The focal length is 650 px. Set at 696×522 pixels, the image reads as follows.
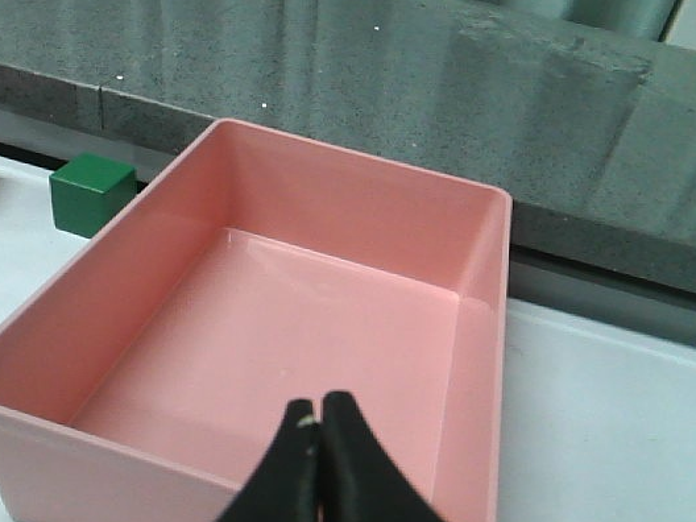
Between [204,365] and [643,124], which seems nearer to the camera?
[204,365]

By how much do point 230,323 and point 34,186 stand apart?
247 mm

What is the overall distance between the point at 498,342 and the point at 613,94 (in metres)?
0.526

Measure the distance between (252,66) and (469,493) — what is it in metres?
0.477

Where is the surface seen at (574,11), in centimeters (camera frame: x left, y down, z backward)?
(-35.2, -39.0, -104.5)

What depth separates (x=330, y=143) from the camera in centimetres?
53.8

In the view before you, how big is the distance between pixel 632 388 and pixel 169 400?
34.0 cm

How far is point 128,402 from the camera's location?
1.291ft

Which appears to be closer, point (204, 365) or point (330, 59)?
point (204, 365)

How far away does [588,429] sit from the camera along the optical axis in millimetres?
458

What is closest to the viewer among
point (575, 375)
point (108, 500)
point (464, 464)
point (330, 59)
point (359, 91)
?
point (108, 500)

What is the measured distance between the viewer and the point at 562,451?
43.8 cm

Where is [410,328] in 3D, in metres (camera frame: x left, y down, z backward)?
(-0.048, 0.052, -0.502)

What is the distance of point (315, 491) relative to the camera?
84 mm

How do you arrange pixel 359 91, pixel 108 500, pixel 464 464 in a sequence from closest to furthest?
pixel 108 500, pixel 464 464, pixel 359 91

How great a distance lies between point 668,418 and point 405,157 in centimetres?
27.7

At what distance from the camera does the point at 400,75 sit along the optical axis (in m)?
0.701

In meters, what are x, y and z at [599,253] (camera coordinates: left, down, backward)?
(-0.196, -0.006, -0.522)

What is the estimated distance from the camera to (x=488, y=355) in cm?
36.9

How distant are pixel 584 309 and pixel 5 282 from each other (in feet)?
1.513

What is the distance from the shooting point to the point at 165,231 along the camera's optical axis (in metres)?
0.446

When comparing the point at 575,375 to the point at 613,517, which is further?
the point at 575,375

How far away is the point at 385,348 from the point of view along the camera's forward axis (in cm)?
47.9
